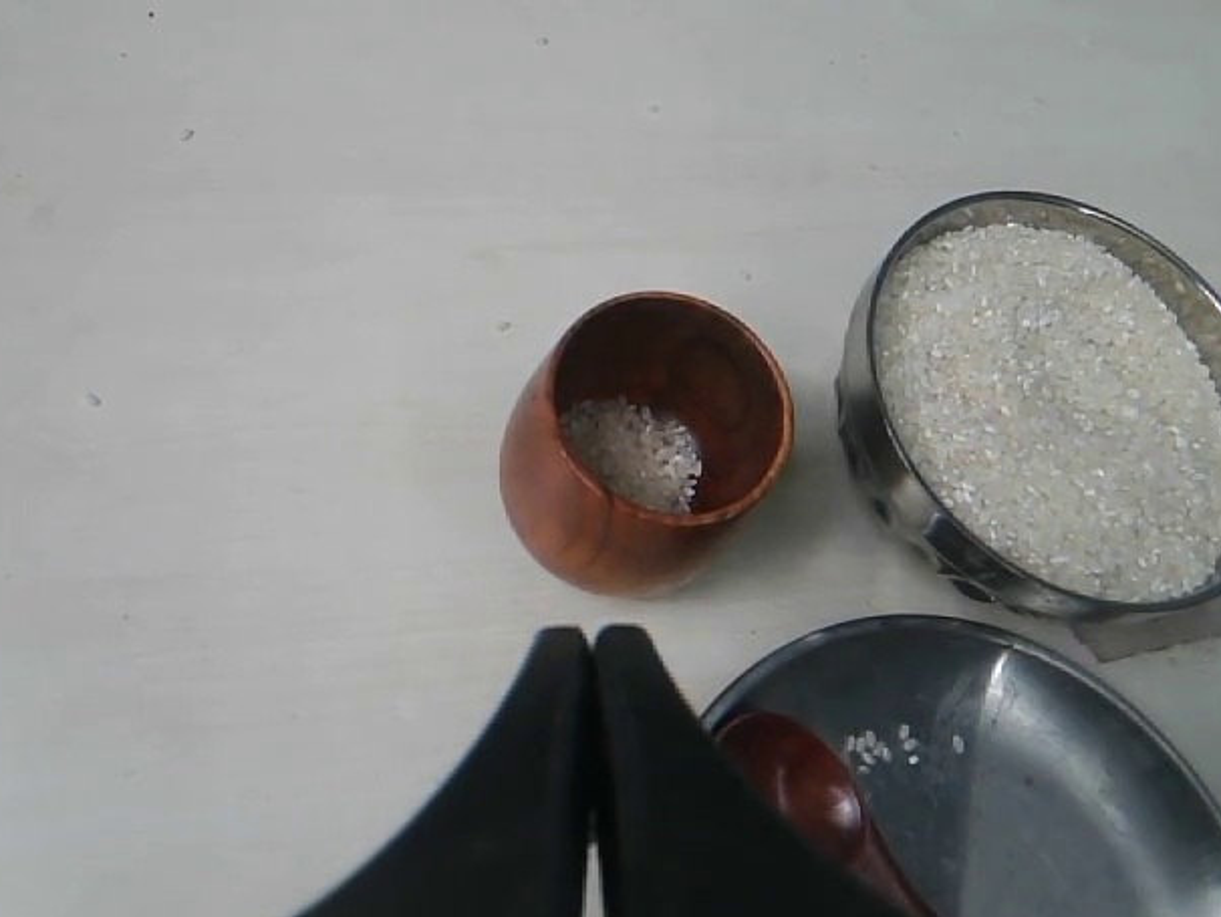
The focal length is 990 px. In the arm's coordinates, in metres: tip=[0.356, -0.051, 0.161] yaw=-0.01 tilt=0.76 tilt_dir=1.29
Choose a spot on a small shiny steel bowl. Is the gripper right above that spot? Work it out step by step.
Small shiny steel bowl: at (889, 478)
Spot straight below the gripper: (428, 772)
Gap right in the image ≈ 0.120 m
Gap up in the image ≈ 0.078 m
Image right, in the arm's axes = (cos(yaw), sin(yaw)) = (cos(-0.01), sin(-0.01)) = (1.000, -0.010)
Image up, in the arm's axes = (-sin(yaw), cos(yaw)) = (0.010, 1.000)
Move = gap right · image right + gap up · image up = 0.120 · (1.000, -0.010) + 0.078 · (0.010, 1.000) = (0.121, 0.077) m
Goal = tip + move = (0.356, -0.051) + (0.121, 0.077) = (0.477, 0.026) m
Distance to move = √(0.121² + 0.077²) = 0.143 m
Lined up (within 0.02 m)? 0.143 ≥ 0.02, so no
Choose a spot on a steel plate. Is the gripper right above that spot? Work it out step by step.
Steel plate: at (1068, 841)
Spot straight below the gripper: (428, 772)
Gap right in the image ≈ 0.195 m
Gap up in the image ≈ -0.017 m
Image right, in the arm's axes = (cos(yaw), sin(yaw)) = (cos(-0.01), sin(-0.01)) = (1.000, -0.010)
Image up, in the arm's axes = (-sin(yaw), cos(yaw)) = (0.010, 1.000)
Move = gap right · image right + gap up · image up = 0.195 · (1.000, -0.010) + (-0.017) · (0.010, 1.000) = (0.195, -0.019) m
Goal = tip + move = (0.356, -0.051) + (0.195, -0.019) = (0.551, -0.070) m
Distance to move = √(0.195² + (-0.019)²) = 0.196 m
Lined up (within 0.02 m)? 0.196 ≥ 0.02, so no
